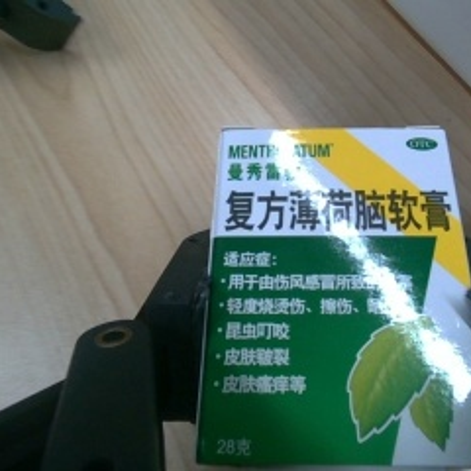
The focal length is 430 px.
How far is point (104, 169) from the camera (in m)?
0.138
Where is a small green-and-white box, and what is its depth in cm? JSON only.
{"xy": [342, 295], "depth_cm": 7.0}
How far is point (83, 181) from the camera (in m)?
0.136
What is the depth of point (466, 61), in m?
0.147
